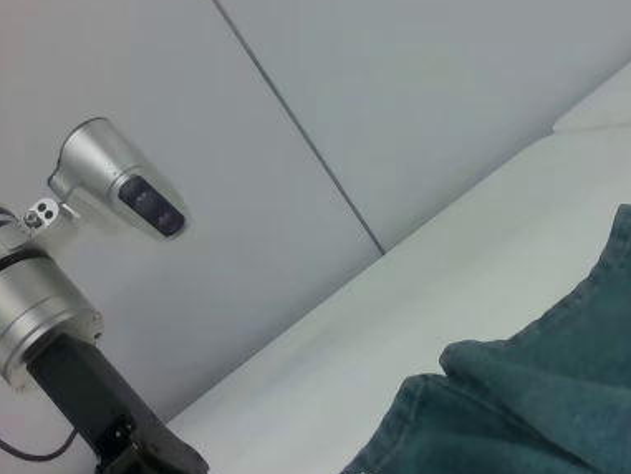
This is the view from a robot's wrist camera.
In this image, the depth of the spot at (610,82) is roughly 97.8cm.
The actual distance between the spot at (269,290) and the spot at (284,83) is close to 18.8cm.
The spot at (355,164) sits 93.3cm from the camera.
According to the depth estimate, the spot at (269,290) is 91.7cm from the camera.
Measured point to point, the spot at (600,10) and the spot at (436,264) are 35.7cm apart.
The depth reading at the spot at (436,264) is 81.4cm.
